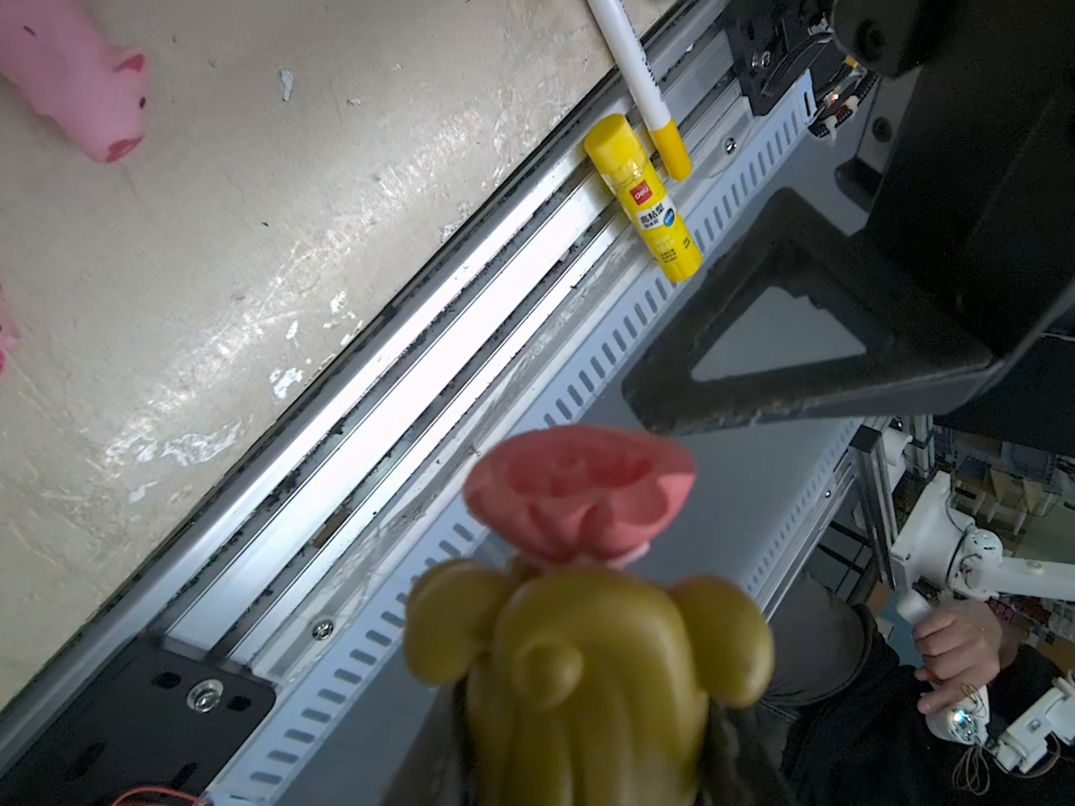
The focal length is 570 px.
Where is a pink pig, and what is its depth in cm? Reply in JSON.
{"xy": [78, 78], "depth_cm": 14.8}
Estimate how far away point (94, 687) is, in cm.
21.9
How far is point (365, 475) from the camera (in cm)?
27.9
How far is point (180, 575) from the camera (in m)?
0.232
